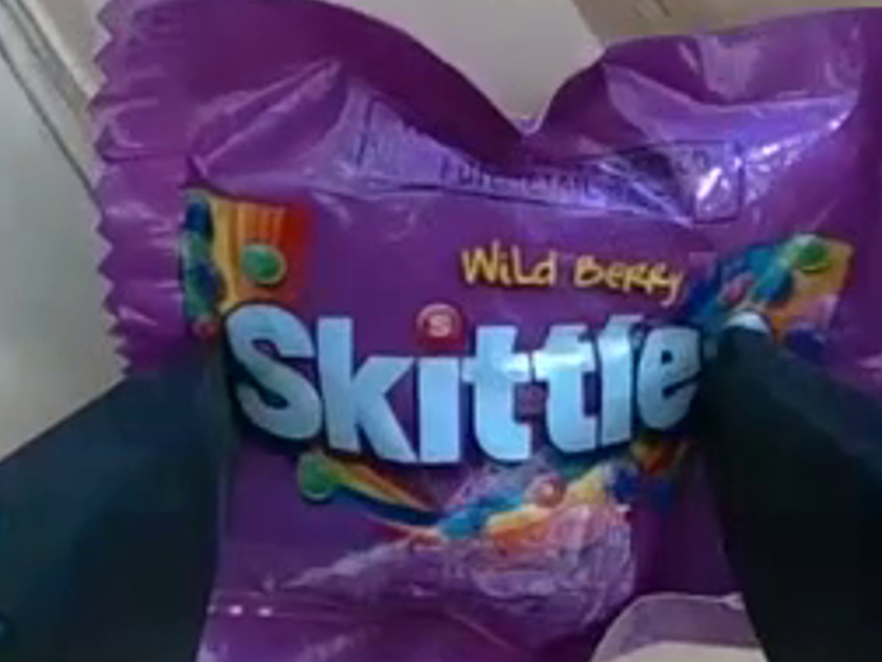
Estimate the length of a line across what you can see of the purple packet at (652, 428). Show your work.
True span ≈ 5.4 cm
Edge pixels: (642, 641), (672, 36)
Span in the image = √((672 − 642)² + (641 − 36)²) = 606 px
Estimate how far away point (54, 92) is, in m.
0.11
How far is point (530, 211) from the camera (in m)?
0.09
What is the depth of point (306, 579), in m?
0.10
